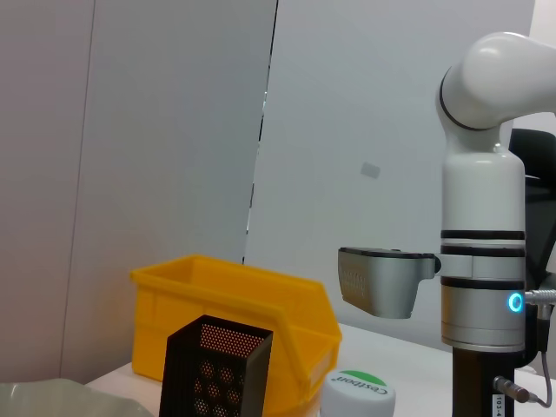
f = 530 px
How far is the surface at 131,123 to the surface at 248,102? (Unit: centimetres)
approximately 28.3 cm
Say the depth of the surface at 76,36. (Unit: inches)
approximately 20.8 in
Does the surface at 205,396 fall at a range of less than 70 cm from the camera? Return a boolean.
true
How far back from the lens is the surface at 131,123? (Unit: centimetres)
approximately 62.2 cm
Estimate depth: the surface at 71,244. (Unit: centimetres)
approximately 57.3 cm
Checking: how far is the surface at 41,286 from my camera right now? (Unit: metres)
approximately 0.546 m
